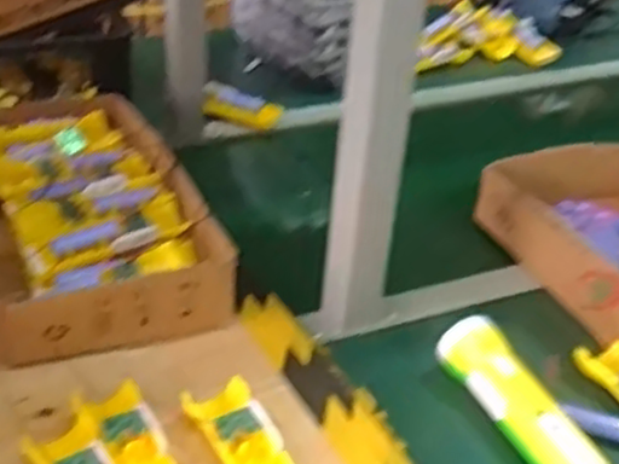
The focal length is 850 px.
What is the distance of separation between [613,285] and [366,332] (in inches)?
9.00

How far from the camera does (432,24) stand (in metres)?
1.52

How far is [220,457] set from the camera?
635mm

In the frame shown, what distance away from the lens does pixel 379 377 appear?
0.77 m

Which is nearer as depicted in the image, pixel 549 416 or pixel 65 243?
pixel 549 416

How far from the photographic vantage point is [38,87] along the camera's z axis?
1181 millimetres

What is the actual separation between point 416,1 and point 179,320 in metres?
0.34

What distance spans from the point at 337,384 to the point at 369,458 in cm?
8.7

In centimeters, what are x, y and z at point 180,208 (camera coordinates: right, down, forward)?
(-13.0, -2.4, 84.9)

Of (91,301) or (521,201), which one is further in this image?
(521,201)

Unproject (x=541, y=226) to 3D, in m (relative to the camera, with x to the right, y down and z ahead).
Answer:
(0.231, -0.005, 0.893)

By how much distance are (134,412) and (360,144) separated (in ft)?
0.97

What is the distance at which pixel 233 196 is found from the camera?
1.09m

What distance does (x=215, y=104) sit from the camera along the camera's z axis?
1.19 metres

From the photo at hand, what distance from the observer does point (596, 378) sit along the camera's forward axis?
2.511 ft

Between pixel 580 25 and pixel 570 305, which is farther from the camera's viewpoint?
pixel 580 25

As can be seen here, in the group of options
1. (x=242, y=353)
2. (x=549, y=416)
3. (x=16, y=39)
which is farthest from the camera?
(x=16, y=39)

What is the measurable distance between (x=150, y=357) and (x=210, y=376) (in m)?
0.06

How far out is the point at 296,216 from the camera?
145.9cm

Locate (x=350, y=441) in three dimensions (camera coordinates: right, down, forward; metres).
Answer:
(0.031, 0.168, 0.682)

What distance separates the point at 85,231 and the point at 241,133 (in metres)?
0.44

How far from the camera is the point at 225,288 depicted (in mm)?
759

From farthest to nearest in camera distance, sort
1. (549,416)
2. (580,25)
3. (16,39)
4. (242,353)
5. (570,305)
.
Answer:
(580,25)
(16,39)
(570,305)
(242,353)
(549,416)
